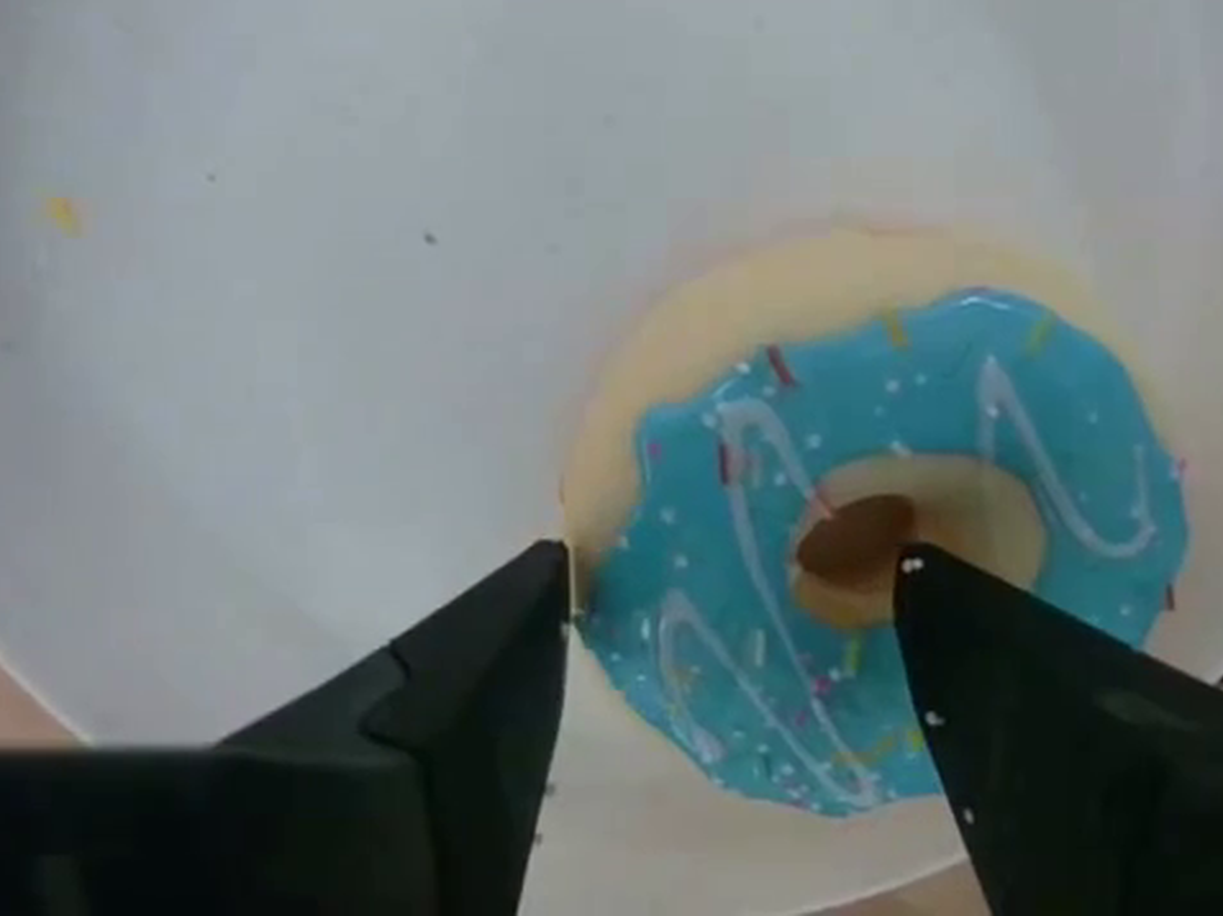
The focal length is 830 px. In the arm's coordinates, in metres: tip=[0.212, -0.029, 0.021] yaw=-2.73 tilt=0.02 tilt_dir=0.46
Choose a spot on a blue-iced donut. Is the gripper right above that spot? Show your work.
Blue-iced donut: at (888, 570)
Where the gripper would land: (747, 592)
Gap right in the picture ≈ 0.018 m
Gap up in the picture ≈ 0.003 m
Picture right, in the arm's axes = (cos(yaw), sin(yaw)) = (cos(-2.73), sin(-2.73)) = (-0.916, -0.400)
Picture up, in the arm's axes = (-sin(yaw), cos(yaw)) = (0.400, -0.916)
Move = gap right × picture right + gap up × picture up = 0.018 × (-0.916, -0.400) + 0.003 × (0.400, -0.916) = (-0.015, -0.010) m
Target = tip + move = (0.212, -0.029) + (-0.015, -0.010) = (0.197, -0.039) m
Length of the move = √((-0.015)² + (-0.010)²) = 0.018 m
Lined up (within 0.02 m)? 0.018 < 0.02, so yes
